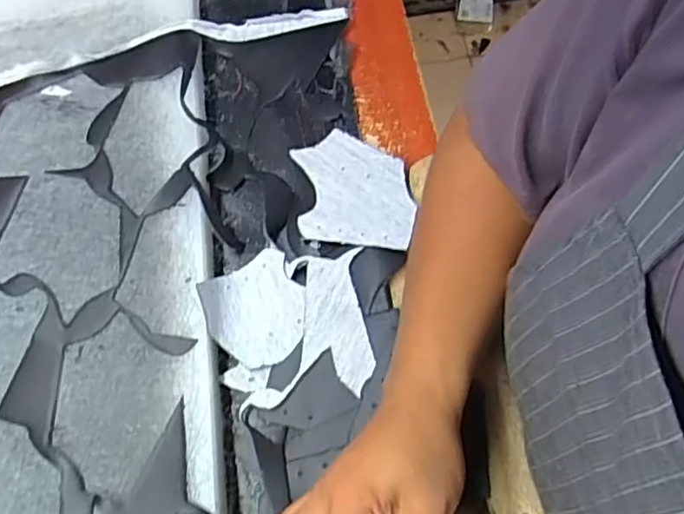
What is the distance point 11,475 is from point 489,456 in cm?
34.4

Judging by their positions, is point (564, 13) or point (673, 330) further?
point (564, 13)

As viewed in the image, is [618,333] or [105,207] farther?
[105,207]

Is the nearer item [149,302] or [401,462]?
[401,462]

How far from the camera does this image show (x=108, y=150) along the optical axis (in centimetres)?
56.9

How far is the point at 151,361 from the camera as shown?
19.03 inches

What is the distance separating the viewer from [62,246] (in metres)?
0.53

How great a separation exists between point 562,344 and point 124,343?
0.34 metres

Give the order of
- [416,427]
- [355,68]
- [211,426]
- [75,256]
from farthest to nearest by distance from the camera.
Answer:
[355,68]
[75,256]
[211,426]
[416,427]

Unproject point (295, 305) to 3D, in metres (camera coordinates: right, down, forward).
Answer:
(-0.039, 0.040, 0.523)

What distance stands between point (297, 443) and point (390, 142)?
27.7 cm

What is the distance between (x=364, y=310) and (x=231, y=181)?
0.18 meters

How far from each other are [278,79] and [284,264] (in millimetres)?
203

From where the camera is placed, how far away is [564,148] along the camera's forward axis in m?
0.33

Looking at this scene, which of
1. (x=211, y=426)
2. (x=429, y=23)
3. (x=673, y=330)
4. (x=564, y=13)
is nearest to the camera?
(x=673, y=330)

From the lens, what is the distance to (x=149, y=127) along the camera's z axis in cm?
57.5

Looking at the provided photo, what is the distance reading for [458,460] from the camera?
339 mm

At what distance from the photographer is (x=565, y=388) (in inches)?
10.70

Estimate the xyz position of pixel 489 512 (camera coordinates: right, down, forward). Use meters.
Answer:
(0.101, 0.174, 0.423)

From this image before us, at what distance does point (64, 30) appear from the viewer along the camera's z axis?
2.067ft

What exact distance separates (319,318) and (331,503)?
0.20 metres

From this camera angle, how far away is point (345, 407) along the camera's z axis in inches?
18.82

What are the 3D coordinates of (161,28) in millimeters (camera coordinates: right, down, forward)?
(-175, -222, 611)
